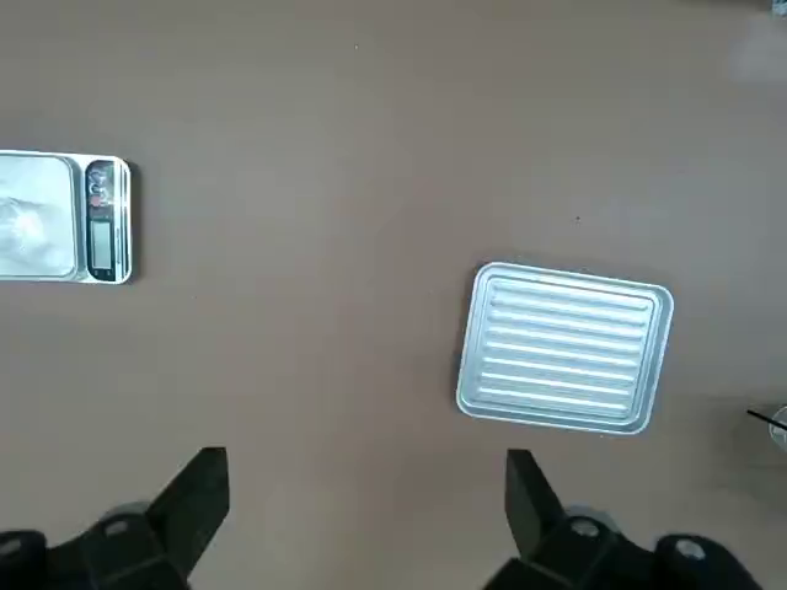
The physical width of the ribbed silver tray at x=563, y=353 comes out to 25.6 cm.
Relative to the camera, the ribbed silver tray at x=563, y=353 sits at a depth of 61.2 cm.
